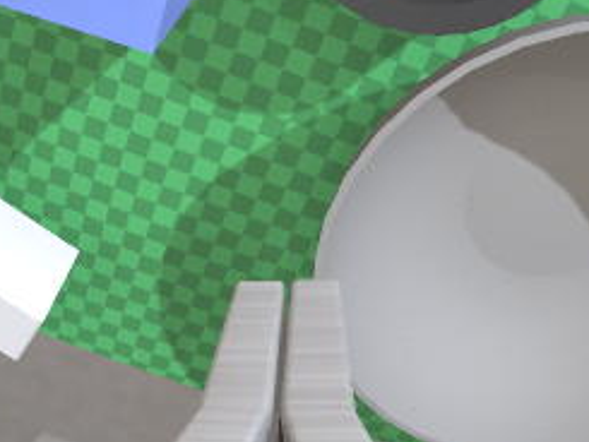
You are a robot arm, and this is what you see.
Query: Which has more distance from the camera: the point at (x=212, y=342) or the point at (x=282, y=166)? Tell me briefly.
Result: The point at (x=212, y=342) lies farther out.
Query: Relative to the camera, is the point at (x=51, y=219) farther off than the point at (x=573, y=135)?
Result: Yep.
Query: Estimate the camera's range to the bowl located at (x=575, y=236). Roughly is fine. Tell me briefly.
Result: Depth: 12 inches.
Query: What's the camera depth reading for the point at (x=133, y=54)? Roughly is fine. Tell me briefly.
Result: That's 11 inches.
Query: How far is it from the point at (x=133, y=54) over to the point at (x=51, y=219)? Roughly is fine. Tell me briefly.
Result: Roughly 4 inches.
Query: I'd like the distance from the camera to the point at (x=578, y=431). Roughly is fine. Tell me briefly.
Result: It's 12 inches away.
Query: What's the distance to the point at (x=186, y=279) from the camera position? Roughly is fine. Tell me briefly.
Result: It's about 13 inches away.
